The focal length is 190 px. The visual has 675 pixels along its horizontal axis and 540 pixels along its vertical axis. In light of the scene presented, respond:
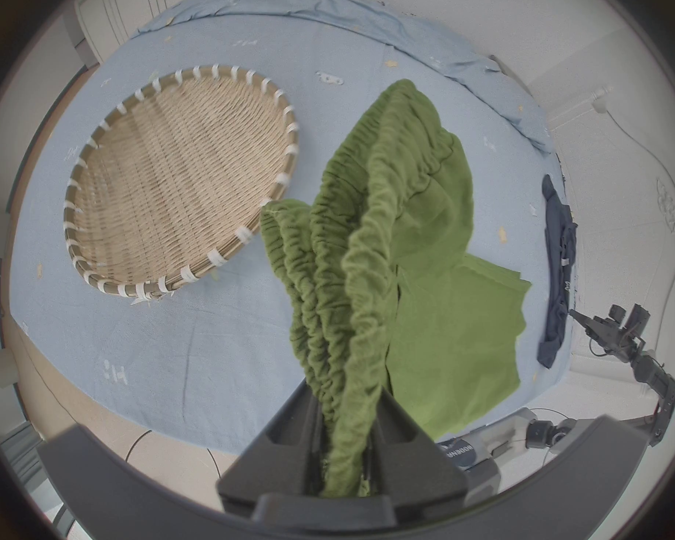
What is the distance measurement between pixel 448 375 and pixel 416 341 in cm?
9.4

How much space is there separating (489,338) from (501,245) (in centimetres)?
19.3

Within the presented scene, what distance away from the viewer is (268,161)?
7.51 inches

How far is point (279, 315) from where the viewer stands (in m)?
0.213

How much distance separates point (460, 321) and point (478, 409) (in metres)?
0.191

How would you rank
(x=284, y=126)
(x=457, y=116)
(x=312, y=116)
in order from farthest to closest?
(x=457, y=116) → (x=312, y=116) → (x=284, y=126)

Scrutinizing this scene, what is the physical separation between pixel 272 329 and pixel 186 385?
5.63 inches

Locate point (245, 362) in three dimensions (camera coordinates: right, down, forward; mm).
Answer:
(-110, 109, 200)

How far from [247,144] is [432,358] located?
37.6 cm

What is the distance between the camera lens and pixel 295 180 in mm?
223

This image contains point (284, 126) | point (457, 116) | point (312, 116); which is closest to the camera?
point (284, 126)

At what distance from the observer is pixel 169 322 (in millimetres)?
180

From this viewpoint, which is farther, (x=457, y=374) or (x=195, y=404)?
(x=457, y=374)

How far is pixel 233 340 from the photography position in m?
0.198

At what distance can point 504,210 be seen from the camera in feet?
1.091

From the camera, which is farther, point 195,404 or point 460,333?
point 460,333

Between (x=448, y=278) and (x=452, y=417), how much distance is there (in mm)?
235

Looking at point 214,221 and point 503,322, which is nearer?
point 214,221

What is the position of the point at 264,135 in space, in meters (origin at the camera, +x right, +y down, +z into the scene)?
(-0.087, -0.160, 0.190)

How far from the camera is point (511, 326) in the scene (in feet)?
0.957

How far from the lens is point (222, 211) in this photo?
194 millimetres

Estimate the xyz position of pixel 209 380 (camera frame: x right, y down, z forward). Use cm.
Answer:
(-15.8, 13.6, 18.7)

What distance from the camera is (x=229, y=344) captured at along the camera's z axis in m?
0.197
